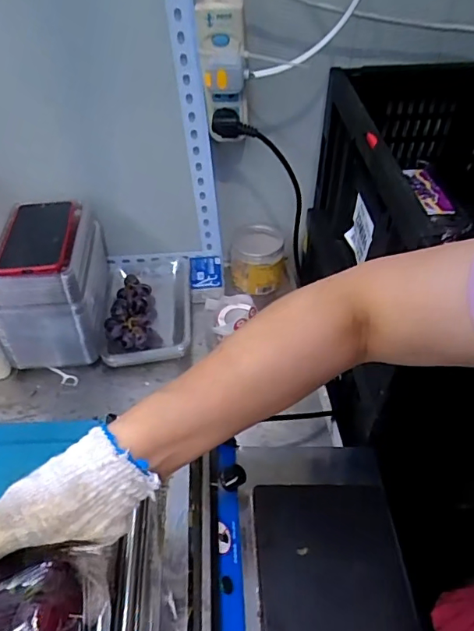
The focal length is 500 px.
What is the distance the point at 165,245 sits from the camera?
85.7 cm

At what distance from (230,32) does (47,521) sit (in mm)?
538

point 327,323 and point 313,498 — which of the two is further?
point 313,498

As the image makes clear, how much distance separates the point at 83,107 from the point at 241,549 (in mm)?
619

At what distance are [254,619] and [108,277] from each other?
1.889 ft

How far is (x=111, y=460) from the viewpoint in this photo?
0.306 m

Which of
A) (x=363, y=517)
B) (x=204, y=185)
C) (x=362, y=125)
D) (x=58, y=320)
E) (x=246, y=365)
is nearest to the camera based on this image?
(x=246, y=365)

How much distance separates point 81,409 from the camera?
68.2cm

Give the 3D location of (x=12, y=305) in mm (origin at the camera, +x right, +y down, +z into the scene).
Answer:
(-283, -12, 631)

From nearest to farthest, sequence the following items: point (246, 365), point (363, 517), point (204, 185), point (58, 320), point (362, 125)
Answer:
point (246, 365), point (363, 517), point (362, 125), point (58, 320), point (204, 185)

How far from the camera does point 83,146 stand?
0.755 m

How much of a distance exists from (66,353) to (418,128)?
59.0 cm

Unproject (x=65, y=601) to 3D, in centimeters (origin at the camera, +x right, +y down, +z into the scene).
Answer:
(-9.8, 16.3, 28.5)

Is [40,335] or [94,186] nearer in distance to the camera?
[40,335]

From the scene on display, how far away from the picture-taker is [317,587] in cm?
41.7

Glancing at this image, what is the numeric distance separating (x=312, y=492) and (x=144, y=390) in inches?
12.38

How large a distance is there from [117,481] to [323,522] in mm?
231

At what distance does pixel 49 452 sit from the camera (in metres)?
0.448

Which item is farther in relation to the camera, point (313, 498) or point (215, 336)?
point (215, 336)

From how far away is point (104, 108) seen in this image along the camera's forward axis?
71.4 centimetres

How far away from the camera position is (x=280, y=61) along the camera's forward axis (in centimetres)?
57.3

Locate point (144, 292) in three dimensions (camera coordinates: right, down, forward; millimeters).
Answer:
(-140, -35, 759)

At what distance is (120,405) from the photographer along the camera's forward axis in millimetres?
694
